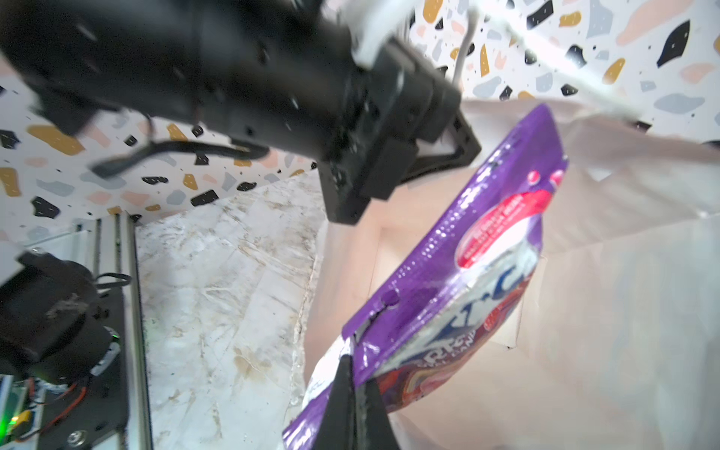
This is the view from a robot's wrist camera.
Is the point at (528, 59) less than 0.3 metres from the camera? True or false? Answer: False
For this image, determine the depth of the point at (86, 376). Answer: Approximately 29.1 centimetres
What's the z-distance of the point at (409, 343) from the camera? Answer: Approximately 7.7 centimetres
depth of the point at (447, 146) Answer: Approximately 15.1 centimetres
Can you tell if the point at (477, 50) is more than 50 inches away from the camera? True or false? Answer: False
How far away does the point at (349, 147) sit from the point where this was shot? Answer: Approximately 10.3 centimetres
